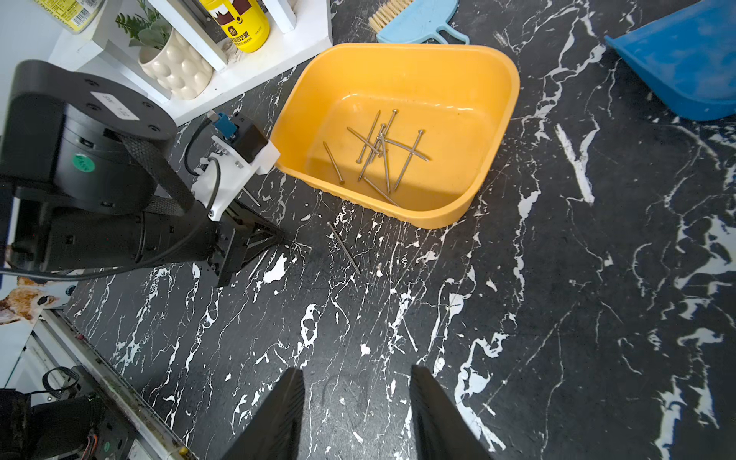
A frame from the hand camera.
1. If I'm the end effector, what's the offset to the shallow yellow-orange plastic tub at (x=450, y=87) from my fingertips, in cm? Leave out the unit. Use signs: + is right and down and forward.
(10.0, -9.5, 25.4)
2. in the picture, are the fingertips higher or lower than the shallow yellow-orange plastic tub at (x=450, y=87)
lower
